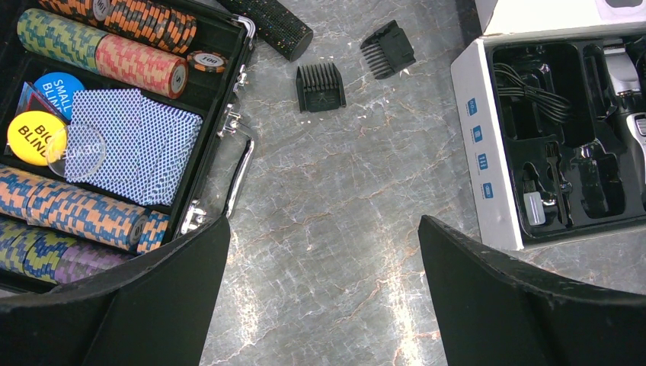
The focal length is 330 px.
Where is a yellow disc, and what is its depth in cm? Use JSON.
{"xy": [34, 126], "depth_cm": 29.7}
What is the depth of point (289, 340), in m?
0.328
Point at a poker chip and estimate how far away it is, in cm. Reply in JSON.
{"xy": [207, 61], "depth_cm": 31.9}
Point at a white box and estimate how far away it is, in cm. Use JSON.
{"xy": [516, 20], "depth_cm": 31.4}
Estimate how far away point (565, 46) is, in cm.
34.0
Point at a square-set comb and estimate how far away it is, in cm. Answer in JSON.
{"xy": [386, 49], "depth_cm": 35.8}
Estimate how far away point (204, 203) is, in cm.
33.1
